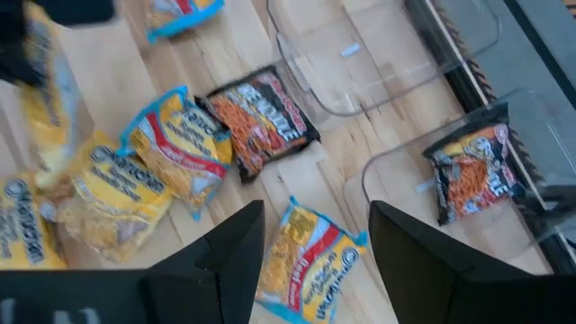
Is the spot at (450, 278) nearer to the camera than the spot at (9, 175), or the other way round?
That's the spot at (450, 278).
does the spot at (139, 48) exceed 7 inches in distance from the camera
Yes
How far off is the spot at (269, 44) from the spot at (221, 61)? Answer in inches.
Estimated: 3.0 inches.
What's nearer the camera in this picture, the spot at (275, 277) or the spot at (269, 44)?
The spot at (275, 277) is nearer the lens.
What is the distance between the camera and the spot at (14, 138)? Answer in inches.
Depth: 14.5 inches.
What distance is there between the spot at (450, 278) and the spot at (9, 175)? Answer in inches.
roughly 19.2 inches
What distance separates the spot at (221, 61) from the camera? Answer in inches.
The depth is 16.5 inches.
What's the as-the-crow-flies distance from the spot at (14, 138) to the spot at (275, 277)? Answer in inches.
Looks like 14.7 inches.
